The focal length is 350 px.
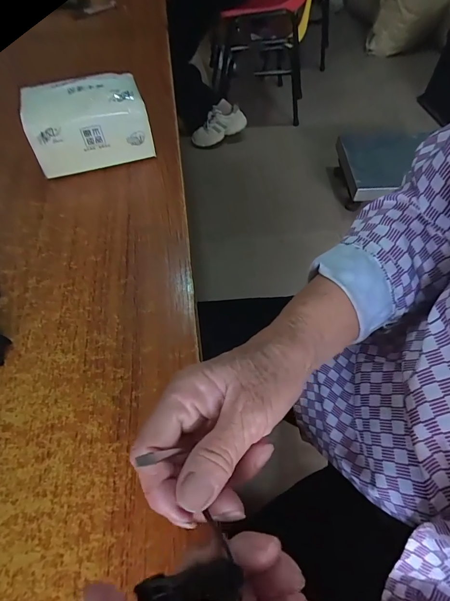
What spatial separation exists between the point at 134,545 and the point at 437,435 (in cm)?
21.2

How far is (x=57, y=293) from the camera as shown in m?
0.329

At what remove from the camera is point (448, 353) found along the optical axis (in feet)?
0.798

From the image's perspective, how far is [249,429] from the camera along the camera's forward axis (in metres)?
0.181

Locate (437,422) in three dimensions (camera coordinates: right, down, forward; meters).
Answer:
(0.142, 0.081, 0.232)

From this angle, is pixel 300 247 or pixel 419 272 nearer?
pixel 419 272

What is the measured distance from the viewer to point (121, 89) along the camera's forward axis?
1.277ft

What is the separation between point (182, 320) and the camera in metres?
0.311

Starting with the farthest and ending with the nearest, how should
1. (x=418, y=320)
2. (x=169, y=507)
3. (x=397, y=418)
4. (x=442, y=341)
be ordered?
(x=418, y=320)
(x=397, y=418)
(x=442, y=341)
(x=169, y=507)

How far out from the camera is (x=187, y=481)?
0.547 feet

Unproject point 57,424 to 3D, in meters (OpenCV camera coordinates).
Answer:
(-0.127, 0.094, 0.261)

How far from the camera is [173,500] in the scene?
165 mm

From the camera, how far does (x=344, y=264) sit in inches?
10.44

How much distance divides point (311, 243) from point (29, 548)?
41.38 inches

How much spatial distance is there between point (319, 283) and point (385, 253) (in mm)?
63

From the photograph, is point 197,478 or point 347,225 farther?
point 347,225

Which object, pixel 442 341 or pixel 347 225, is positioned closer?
pixel 442 341

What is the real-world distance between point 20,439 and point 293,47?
59.20 inches

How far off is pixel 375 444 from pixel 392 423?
0.025 m

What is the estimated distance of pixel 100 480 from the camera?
0.788ft

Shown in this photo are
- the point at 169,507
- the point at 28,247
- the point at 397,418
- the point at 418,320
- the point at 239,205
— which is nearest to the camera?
the point at 169,507

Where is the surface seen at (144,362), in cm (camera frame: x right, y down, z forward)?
(-6.7, 5.2, 28.9)

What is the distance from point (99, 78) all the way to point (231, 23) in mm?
1213
